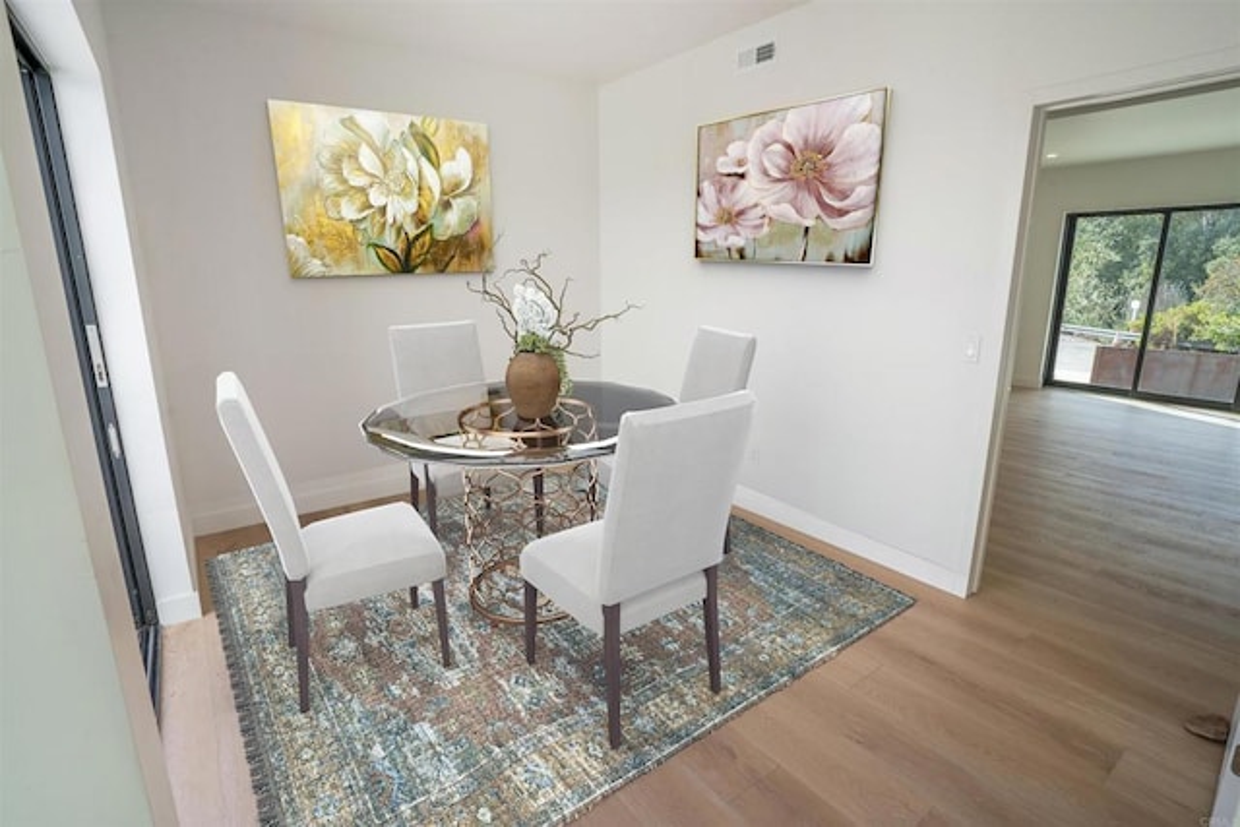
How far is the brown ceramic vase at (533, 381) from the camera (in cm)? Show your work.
Edges: (533, 351), (533, 420)
Physical size ≈ 26.5 cm
Size in the image = 420 − 351 = 69 px
Focal length ≈ 600 px
Depth = focal length × physical size ÷ size in the image = 600 × 26.5 ÷ 69 = 230.4 cm
